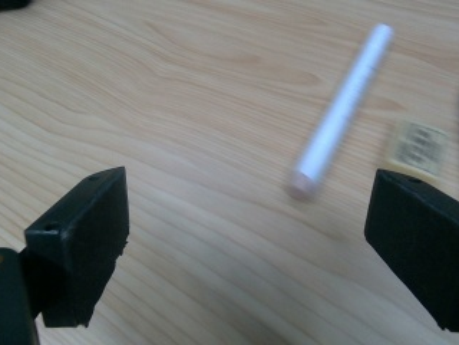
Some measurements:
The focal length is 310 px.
the white stick distance to camera ... 15 cm
